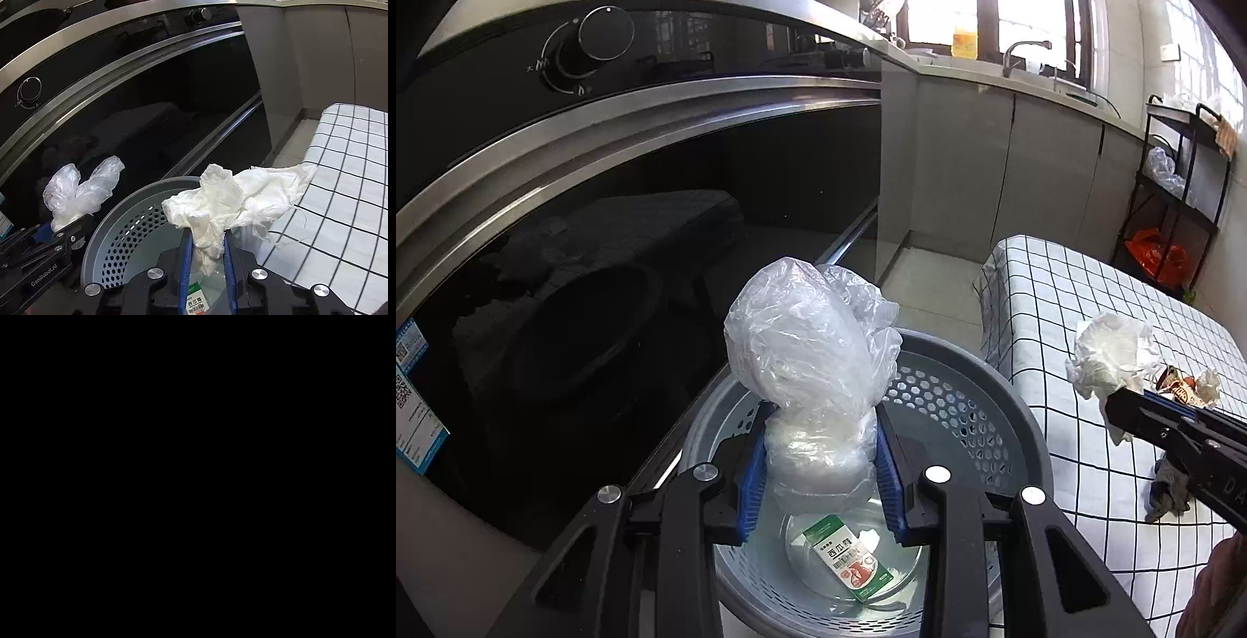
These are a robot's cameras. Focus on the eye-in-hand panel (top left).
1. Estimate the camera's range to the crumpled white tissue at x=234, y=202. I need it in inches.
approx. 4.5 in
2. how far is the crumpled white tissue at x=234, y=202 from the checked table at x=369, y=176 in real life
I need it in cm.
approx. 26.0 cm
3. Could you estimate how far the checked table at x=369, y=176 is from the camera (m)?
approx. 0.218 m
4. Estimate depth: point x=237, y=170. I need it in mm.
approx. 731 mm
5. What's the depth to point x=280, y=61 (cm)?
approx. 84.9 cm
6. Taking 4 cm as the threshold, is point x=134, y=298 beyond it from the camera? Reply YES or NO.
YES
